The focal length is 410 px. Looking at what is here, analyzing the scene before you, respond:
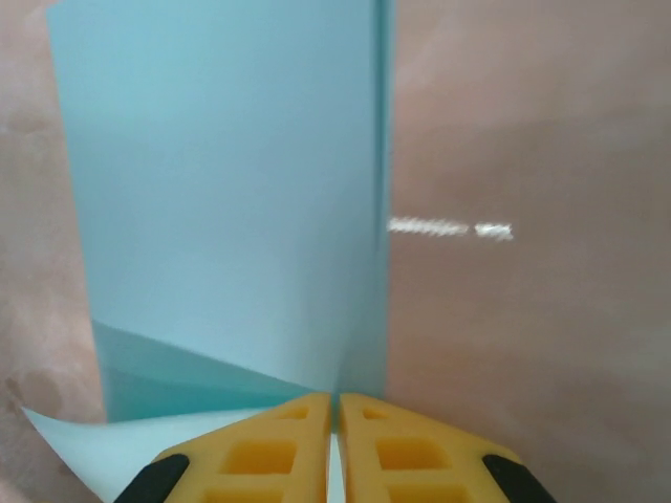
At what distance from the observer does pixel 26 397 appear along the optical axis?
0.532 ft

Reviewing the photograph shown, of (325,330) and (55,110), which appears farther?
(55,110)

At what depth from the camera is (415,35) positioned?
75 millimetres

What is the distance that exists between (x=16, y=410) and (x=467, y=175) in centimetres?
19.7

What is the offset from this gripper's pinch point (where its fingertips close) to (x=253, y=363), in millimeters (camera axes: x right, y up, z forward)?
(-22, 8, 11)

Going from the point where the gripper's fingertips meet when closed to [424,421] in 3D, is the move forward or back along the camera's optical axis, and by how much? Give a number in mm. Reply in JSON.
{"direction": "back", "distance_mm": 19}

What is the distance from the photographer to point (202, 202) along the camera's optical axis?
0.104 metres

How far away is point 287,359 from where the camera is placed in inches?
3.91

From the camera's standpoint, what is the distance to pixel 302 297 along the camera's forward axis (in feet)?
0.311

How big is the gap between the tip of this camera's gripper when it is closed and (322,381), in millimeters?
8

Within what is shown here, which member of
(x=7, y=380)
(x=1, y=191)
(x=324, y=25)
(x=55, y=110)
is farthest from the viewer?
(x=7, y=380)

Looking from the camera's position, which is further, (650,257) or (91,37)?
(91,37)

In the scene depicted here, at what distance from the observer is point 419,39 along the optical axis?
0.245 ft

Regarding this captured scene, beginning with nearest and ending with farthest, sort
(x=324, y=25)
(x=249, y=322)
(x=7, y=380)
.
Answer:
(x=324, y=25) → (x=249, y=322) → (x=7, y=380)

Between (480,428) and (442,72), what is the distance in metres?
0.068

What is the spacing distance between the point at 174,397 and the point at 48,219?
0.242 ft

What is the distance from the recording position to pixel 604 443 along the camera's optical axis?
7.1 cm

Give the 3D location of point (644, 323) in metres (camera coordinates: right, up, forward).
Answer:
(0.050, -0.011, 0.066)

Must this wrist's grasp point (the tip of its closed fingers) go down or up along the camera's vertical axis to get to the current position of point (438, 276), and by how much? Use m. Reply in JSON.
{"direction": "up", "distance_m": 0.031}

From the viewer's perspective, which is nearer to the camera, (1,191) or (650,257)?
(650,257)

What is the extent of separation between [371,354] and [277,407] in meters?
0.022

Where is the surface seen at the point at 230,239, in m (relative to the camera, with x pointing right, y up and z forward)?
(-0.026, 0.004, 0.102)

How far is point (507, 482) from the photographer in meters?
0.056

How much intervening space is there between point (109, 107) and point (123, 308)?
0.192ft

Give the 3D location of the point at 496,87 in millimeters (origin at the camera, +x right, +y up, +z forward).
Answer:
(27, 29, 70)

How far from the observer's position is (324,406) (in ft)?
0.269

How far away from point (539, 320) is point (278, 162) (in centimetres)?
6.2
